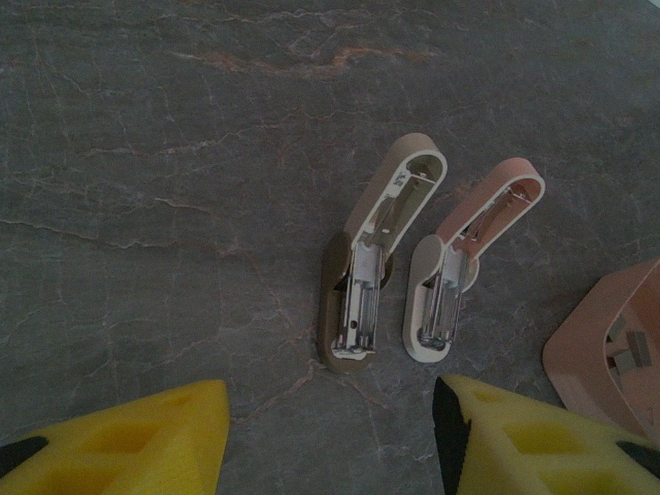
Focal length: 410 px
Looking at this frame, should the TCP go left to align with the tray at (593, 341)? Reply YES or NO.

NO.

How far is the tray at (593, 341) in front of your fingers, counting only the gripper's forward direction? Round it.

0.12 m or so.

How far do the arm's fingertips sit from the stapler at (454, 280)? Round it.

0.14 m from the fingertips.

